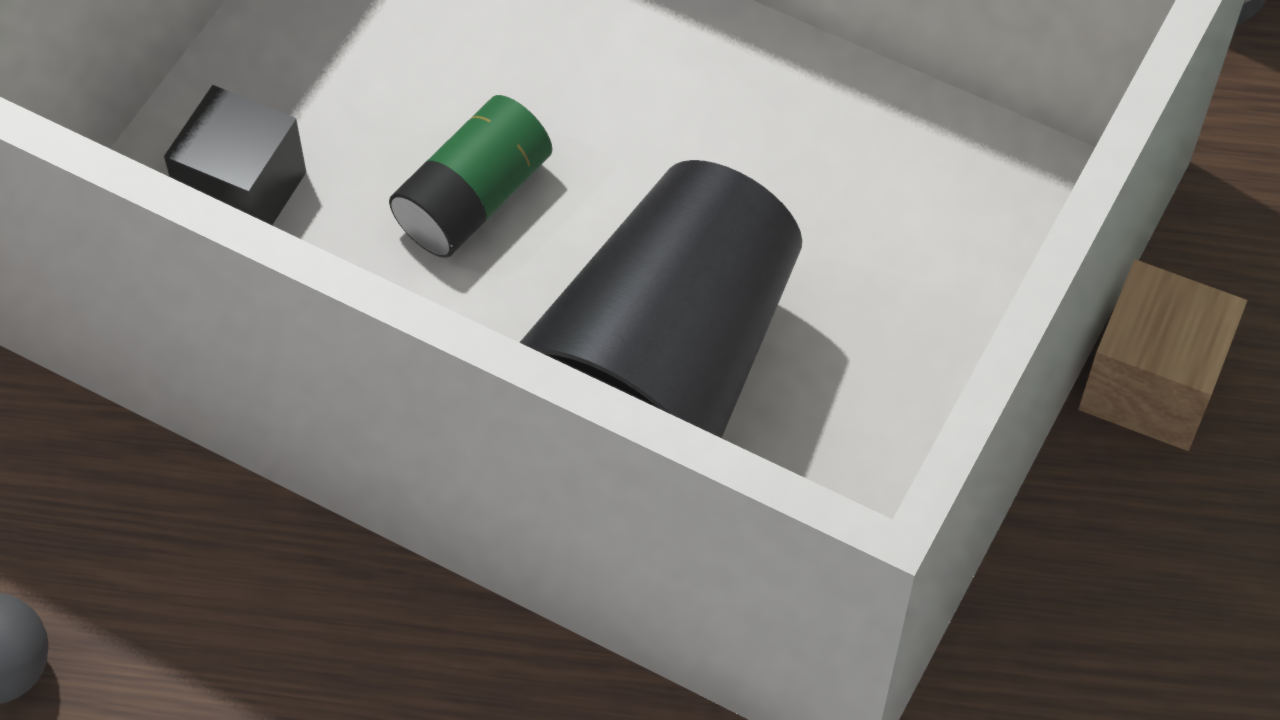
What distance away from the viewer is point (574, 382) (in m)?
0.80

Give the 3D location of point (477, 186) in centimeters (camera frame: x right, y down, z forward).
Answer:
(-6.3, -6.7, 100.5)

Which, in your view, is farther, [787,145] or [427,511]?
[787,145]

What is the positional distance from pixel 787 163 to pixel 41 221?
0.31 metres

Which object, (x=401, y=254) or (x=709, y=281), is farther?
(x=401, y=254)

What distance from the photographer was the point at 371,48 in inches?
42.27

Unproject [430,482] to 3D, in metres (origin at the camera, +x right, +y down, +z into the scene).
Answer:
(-0.073, 0.043, 0.901)

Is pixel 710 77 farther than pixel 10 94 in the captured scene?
Yes

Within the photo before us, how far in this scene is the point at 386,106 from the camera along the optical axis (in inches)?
41.70

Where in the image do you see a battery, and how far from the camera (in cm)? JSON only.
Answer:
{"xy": [471, 176], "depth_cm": 100.5}

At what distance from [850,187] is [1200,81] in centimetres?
16.0

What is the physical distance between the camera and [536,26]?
1.08 m

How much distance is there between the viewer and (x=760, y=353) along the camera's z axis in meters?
1.00

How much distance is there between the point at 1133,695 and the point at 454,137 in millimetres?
336

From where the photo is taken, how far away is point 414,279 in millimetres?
1018

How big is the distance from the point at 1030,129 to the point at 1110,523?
177mm

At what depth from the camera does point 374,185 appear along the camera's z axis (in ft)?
3.41

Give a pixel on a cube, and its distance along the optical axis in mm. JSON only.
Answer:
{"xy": [1161, 354], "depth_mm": 955}

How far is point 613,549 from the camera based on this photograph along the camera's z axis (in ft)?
2.85
